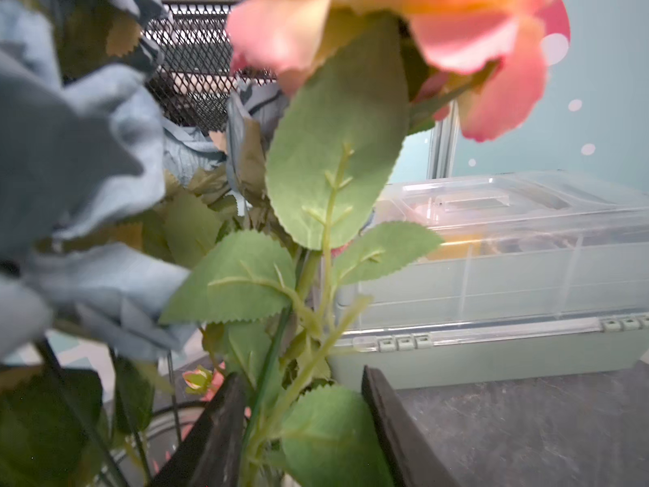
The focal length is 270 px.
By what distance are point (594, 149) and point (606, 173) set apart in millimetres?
38

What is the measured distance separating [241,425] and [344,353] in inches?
9.32

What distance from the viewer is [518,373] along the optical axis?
1.179 ft

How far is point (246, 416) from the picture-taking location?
0.083 meters

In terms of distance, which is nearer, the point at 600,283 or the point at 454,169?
the point at 600,283

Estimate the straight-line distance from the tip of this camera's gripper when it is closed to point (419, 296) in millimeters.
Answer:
229

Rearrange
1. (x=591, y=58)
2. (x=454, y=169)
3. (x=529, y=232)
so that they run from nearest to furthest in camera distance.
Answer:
1. (x=529, y=232)
2. (x=591, y=58)
3. (x=454, y=169)

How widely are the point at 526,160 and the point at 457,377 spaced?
383 millimetres

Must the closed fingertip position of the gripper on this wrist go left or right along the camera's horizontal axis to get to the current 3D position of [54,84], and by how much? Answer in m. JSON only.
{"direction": "left", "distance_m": 0.045}

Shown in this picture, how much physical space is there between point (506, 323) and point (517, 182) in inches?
7.95

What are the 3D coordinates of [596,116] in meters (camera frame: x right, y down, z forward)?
(0.389, -0.172, 0.422)

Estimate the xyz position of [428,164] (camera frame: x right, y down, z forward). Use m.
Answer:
(0.236, -0.171, 0.643)

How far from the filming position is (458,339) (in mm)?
303

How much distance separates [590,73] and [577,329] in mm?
345

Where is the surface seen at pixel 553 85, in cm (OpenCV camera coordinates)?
(35.4, -23.1, 44.8)

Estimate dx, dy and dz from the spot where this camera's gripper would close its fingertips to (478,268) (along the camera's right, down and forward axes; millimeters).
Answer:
(165, -24, 199)

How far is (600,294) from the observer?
32.1cm

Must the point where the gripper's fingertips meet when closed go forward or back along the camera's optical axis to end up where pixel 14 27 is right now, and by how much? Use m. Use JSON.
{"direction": "back", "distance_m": 0.050}

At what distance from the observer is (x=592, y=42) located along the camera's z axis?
0.402 m

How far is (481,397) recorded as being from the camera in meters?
0.368

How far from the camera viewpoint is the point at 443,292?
30.1cm

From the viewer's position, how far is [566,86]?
43.7 centimetres

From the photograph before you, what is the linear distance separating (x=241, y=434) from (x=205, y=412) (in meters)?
0.013

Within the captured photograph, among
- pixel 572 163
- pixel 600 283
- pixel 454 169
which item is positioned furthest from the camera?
pixel 454 169

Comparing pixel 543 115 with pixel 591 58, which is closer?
pixel 591 58

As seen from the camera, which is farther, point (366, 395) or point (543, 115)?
point (543, 115)

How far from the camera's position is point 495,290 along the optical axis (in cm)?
30.7
